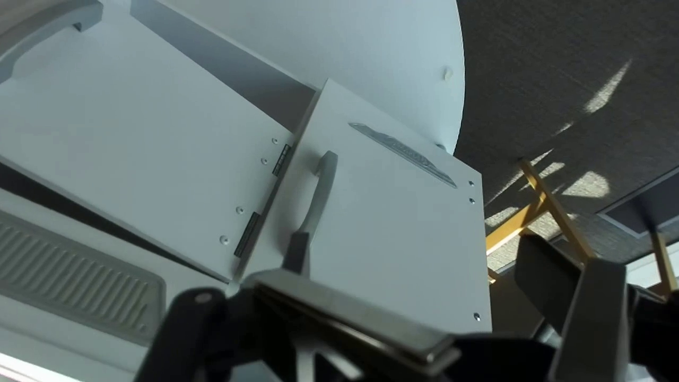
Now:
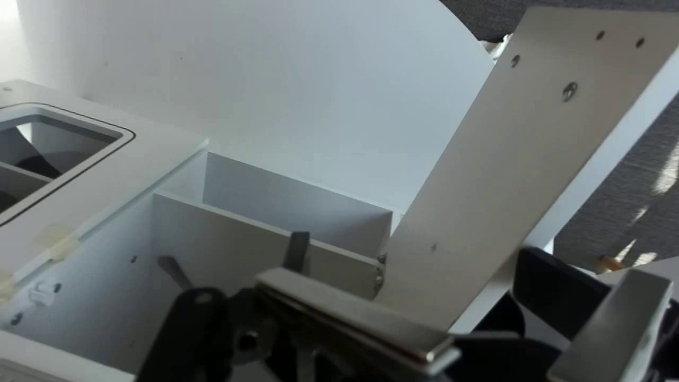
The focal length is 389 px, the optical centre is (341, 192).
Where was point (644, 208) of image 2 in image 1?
[570, 123]
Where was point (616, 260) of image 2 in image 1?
[531, 163]
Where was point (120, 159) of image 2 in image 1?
out of view
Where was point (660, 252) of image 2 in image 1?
[568, 164]
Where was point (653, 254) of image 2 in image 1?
[562, 165]
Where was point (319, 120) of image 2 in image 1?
out of view
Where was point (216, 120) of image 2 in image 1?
out of view
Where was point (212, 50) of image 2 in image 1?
out of view
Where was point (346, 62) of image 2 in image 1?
out of view
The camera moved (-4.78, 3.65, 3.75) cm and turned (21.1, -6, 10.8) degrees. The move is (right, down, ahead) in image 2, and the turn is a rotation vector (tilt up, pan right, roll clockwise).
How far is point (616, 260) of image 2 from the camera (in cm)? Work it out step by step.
Same point in image 1: (531, 163)
Lens distortion: small
Without the rotation = (531, 163) rotated by (-21.1, 6, -10.8) degrees = (594, 268)
Parallax in x = 594 - 616 = -22 px
Pixels from centre = 594 - 341 = 253 px
Depth = (focal length × move right - pixels from centre × move ahead) / parallax = (389 × (-4.78) - 253 × 3.75) / (-22) = (-1859.42 - 948.75) / (-22) = -2808.17 / (-22) = 127.6 cm
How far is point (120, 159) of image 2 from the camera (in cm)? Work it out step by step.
Same point in image 1: out of view, so can't triangulate
Depth by eye ≈ 39.1 cm
